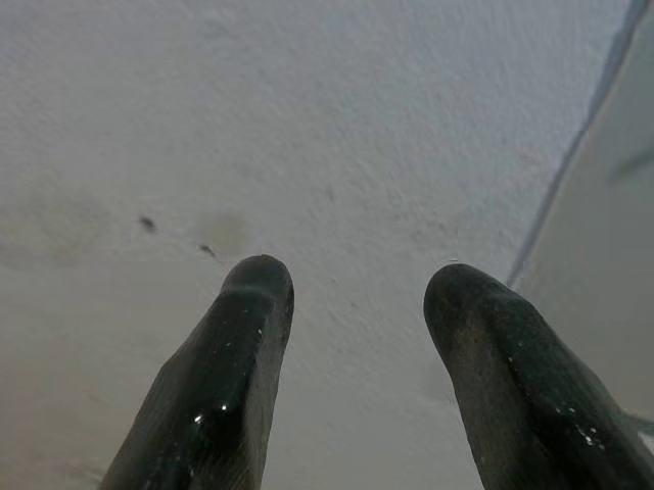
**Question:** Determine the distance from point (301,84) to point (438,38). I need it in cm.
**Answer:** 6.0 cm

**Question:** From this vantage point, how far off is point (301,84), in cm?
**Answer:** 18.4 cm

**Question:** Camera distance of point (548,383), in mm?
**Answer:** 60 mm

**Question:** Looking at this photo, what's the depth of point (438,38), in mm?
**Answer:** 168 mm

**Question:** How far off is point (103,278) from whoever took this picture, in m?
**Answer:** 0.245 m

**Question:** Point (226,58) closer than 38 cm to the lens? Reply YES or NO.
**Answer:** YES

